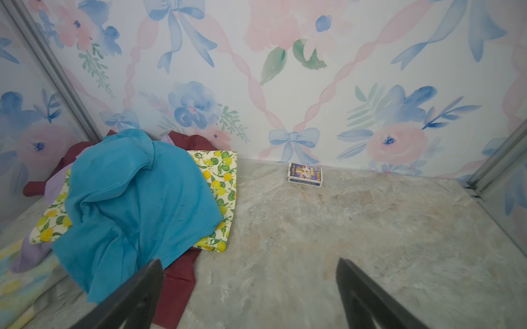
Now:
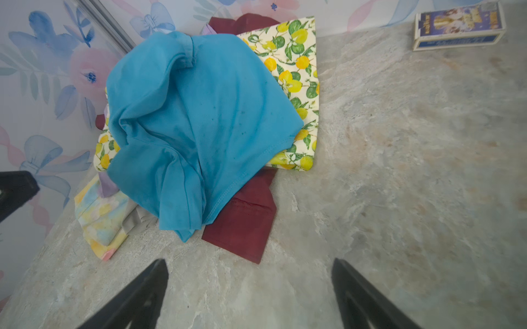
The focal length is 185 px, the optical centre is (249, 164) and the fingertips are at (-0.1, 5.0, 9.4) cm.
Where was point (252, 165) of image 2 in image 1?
[182, 245]
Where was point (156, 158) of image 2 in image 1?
[102, 235]
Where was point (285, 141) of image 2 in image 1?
[209, 229]
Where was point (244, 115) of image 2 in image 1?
[183, 207]
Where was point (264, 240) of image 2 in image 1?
[181, 309]
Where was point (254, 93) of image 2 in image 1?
[192, 193]
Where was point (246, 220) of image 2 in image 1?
[170, 292]
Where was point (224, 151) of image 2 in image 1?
[162, 233]
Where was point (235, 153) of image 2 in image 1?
[170, 235]
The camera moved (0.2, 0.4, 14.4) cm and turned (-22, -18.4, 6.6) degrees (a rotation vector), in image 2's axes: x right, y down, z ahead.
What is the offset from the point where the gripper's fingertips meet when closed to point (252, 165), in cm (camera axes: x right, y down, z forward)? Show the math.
In image 1: (182, 245)
Lens distortion: small
Corrected for the turn = (182, 245) rotated by (22, 18.4, -6.6) degrees = (252, 170)
Disparity in y = 170 - 165 = 5 px, too small to triangulate
Estimated depth ≈ 25.9 cm
Right of the camera = (x - centre x) * depth / focal length = (252 - 249) * 25.9 / 185 = 0.4 cm
Down from the camera = (y - centre y) * depth / focal length = (165 - 164) * 25.9 / 185 = 0.1 cm
Offset = (right, down, depth) - fingertips = (0.4, 0.1, 25.9) - (-0.1, 5.0, 9.4) = (0.5, -4.9, 16.5) cm
Between the fingers? no
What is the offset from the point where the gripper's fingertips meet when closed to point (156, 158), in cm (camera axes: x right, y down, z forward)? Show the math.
In image 1: (102, 235)
Lens distortion: small
Corrected for the turn = (102, 235) rotated by (22, 18.4, -6.6) degrees = (191, 165)
Disparity in x = 191 - 156 = 35 px
Pixels from centre = 191 - 249 = -58 px
Depth = (focal length * move right - pixels from centre * move ahead) / disparity = (185 * 0.2 - (-58) * 14.4) / 35 = (37 - (-835.2)) / 35 = 872.2 / 35 = 24.9 cm
Right of the camera = (x - centre x) * depth / focal length = (156 - 249) * 24.9 / 185 = -12.5 cm
Down from the camera = (y - centre y) * depth / focal length = (158 - 164) * 24.9 / 185 = -0.8 cm
Offset = (right, down, depth) - fingertips = (-12.5, -0.8, 24.9) - (-0.1, 5.0, 9.4) = (-12.4, -5.8, 15.5) cm
Between the fingers? no
